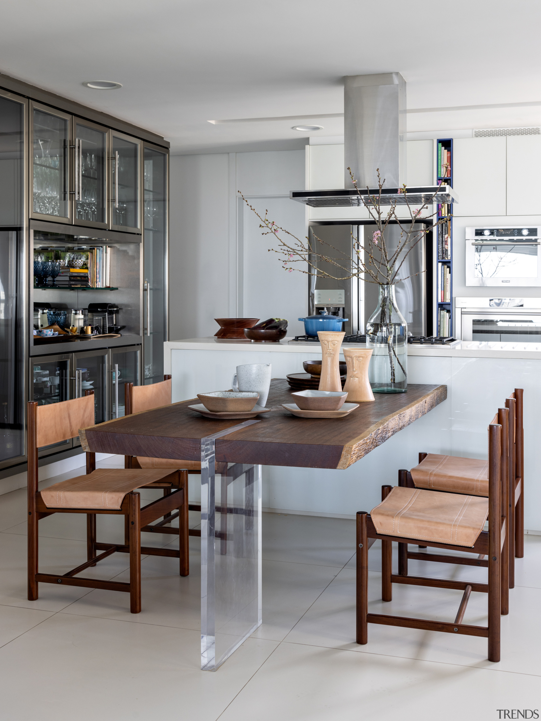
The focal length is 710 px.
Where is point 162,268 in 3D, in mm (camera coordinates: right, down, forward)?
(-866, -735, 5695)

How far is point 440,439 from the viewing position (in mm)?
3408

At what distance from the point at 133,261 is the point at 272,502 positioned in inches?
96.7

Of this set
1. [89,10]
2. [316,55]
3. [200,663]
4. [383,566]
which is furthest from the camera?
[316,55]

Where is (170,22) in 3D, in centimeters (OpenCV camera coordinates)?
(-46, -156, 327)

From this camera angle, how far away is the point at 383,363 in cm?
299

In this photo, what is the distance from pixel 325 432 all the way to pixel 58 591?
1.28 meters

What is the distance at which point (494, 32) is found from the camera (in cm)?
340

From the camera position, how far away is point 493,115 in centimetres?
497

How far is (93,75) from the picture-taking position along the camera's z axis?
4070mm

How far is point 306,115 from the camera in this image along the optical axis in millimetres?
4965

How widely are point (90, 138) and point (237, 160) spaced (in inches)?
72.6

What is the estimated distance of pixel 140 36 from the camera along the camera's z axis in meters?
3.46

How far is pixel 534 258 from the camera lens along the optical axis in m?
5.27

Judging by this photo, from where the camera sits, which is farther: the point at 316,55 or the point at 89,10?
the point at 316,55

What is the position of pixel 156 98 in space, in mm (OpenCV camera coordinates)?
(-731, -1676, 4543)

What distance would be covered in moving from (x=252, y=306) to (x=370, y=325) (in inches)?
141

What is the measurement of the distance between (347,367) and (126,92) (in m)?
2.67

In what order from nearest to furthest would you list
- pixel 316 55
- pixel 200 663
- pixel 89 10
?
1. pixel 200 663
2. pixel 89 10
3. pixel 316 55

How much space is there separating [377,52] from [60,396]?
2.78 meters

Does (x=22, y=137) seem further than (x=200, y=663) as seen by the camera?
Yes

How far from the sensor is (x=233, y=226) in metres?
6.41

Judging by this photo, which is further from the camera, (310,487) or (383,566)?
(310,487)
